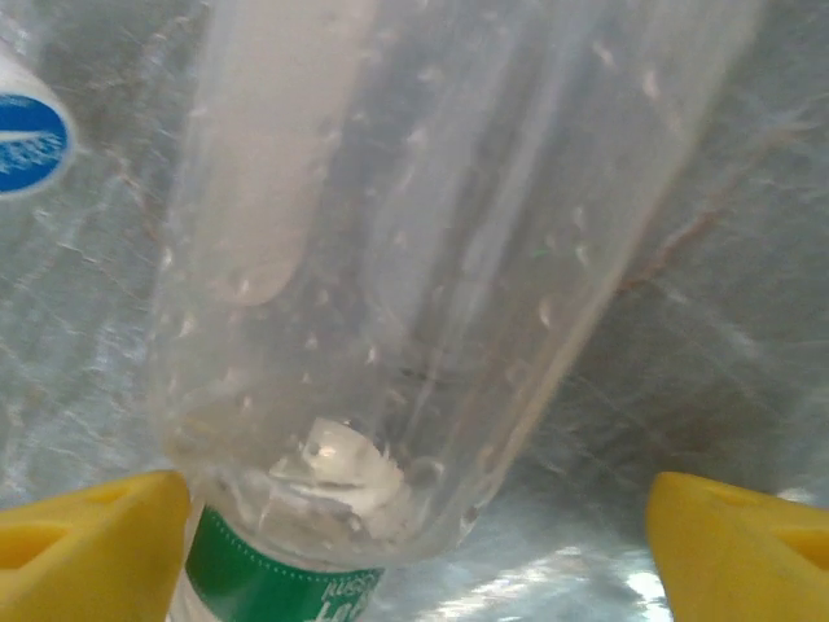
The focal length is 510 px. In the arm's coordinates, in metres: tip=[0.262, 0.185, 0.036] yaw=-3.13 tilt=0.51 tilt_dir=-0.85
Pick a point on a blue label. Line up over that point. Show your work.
Blue label: at (33, 128)
Going straight down, the gripper lands at: (446, 466)
Error right in the picture ~ -0.089 m
Error up in the picture ~ 0.074 m
Picture right, in the arm's axes = (cos(yaw), sin(yaw)) = (cos(-3.13), sin(-3.13)) = (-1.000, -0.012)
Picture up, in the arm's axes = (-sin(yaw), cos(yaw)) = (0.012, -1.000)
Move = error right * picture right + error up * picture up = -0.089 * (-1.000, -0.012) + 0.074 * (0.012, -1.000) = (0.090, -0.073) m
New position = tip + move = (0.262, 0.185) + (0.090, -0.073) = (0.352, 0.112) m
Length of the move = sqrt(0.090**2 + (-0.073)**2) = 0.116 m
Lined up before moving (within 0.02 m)? 0.116 >= 0.02, so no
